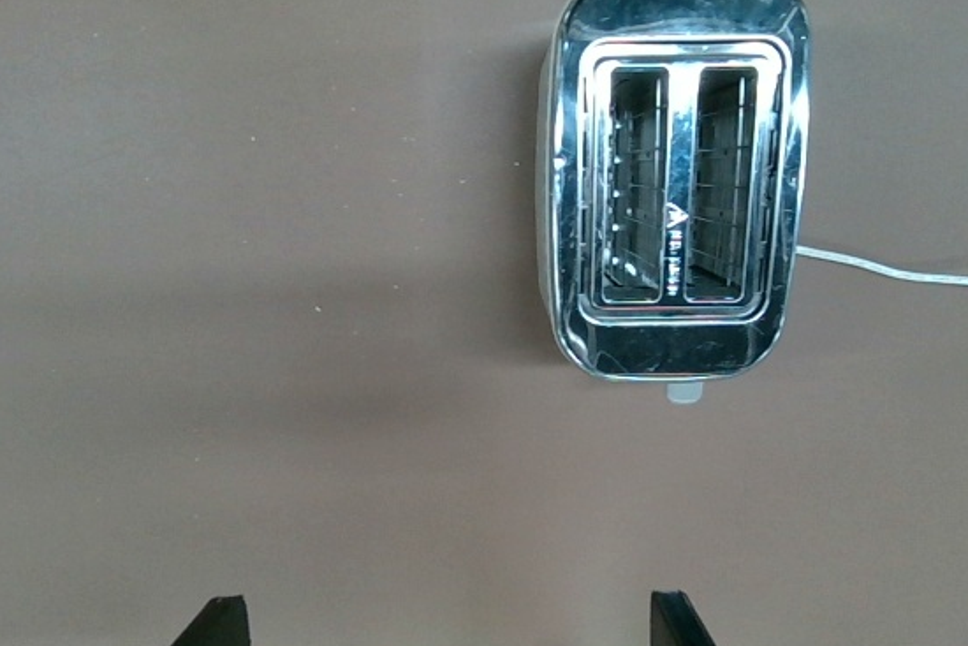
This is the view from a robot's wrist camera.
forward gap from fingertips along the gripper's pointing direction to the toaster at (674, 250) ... 27 cm
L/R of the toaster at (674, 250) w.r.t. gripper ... Right
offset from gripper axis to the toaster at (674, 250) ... 13 cm right, then 10 cm up
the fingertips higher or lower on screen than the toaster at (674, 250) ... Lower
